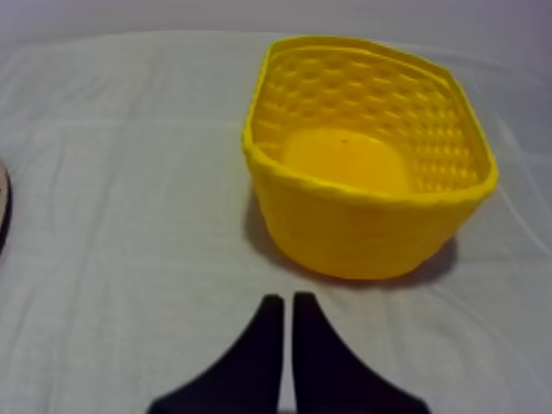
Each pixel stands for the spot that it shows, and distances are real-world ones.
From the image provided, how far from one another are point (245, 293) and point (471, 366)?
6.95 inches

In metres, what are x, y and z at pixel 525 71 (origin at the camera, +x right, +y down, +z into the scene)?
(0.454, -0.254, 0.662)

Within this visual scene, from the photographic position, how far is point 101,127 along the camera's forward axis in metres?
0.421

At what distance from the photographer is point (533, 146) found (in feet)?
1.645

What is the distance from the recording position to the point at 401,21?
604 millimetres

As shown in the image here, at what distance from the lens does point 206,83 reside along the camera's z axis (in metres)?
0.498

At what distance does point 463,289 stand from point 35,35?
0.674 meters

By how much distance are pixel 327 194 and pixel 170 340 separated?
0.143 metres

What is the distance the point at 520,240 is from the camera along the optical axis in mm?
372

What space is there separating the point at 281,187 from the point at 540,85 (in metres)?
0.662

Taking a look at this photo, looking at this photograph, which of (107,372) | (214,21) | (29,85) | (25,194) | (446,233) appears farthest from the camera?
(214,21)

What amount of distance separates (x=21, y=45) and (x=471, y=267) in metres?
0.677

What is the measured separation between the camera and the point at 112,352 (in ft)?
0.849

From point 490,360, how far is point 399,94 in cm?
27.1

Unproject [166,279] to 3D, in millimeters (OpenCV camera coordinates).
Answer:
(-81, 53, 305)

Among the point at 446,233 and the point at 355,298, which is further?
the point at 355,298

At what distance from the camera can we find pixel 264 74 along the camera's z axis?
1.051 ft

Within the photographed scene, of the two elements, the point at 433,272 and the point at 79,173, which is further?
the point at 79,173

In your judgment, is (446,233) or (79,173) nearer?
(446,233)

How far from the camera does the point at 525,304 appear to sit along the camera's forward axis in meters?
0.320

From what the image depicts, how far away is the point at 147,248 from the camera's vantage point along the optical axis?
323 millimetres

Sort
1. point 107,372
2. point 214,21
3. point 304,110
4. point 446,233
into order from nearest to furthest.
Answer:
1. point 107,372
2. point 446,233
3. point 304,110
4. point 214,21

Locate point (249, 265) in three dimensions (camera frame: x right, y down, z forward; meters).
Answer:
(-0.020, 0.045, 0.323)
